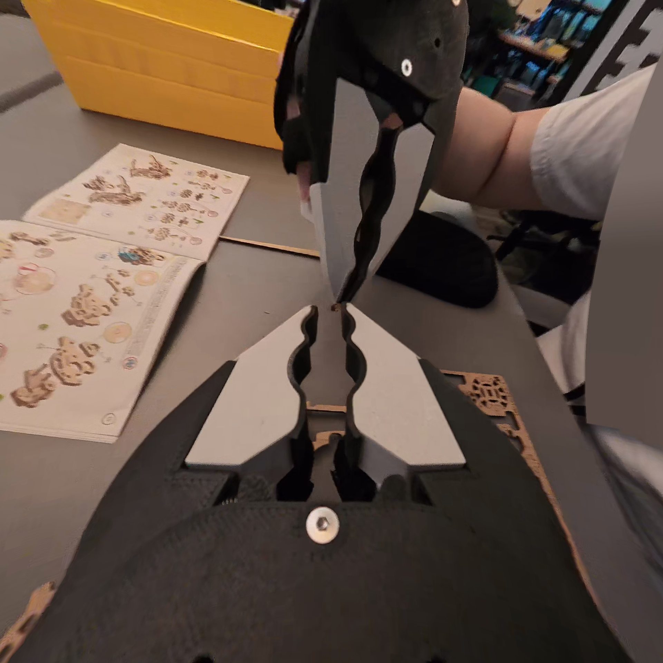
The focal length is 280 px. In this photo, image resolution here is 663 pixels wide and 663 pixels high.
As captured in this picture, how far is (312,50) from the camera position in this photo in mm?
110

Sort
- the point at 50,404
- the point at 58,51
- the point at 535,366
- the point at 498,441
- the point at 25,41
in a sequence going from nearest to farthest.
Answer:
the point at 498,441 → the point at 50,404 → the point at 535,366 → the point at 58,51 → the point at 25,41

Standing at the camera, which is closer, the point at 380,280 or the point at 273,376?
the point at 273,376

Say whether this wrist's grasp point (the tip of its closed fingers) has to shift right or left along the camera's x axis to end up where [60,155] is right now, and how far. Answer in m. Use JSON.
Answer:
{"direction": "left", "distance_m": 0.268}

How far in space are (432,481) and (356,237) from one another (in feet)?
0.38

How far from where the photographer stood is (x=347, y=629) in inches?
1.55

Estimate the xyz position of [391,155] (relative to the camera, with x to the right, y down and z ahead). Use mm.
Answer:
(31, -90, 141)

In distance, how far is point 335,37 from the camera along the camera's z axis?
11.2 cm

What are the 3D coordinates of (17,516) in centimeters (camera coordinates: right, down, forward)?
(-14.3, 8.4, 12.7)

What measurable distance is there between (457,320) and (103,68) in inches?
18.17

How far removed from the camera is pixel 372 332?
10.9 cm

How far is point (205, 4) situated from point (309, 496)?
63.2 centimetres

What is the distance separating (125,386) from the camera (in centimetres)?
16.6

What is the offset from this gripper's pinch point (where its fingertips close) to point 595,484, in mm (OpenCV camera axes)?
(196, 127, 53)

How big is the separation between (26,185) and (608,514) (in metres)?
0.53

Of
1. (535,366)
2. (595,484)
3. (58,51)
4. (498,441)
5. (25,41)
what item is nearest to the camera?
(498,441)

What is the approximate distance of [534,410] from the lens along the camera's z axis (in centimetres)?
23.3

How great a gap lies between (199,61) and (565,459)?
1.681ft

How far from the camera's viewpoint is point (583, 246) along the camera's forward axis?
1.68 metres

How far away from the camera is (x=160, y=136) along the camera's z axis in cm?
33.8

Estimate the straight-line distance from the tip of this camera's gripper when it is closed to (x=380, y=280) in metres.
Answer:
0.14

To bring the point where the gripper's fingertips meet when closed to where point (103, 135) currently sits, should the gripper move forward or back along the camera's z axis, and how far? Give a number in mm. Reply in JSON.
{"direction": "forward", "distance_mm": 160}

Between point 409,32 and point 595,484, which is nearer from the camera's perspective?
point 409,32

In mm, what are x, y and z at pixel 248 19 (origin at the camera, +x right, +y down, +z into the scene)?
(-124, -463, 412)

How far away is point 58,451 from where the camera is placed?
0.14m

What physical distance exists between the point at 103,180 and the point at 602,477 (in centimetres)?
50.0

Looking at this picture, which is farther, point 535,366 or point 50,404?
point 535,366
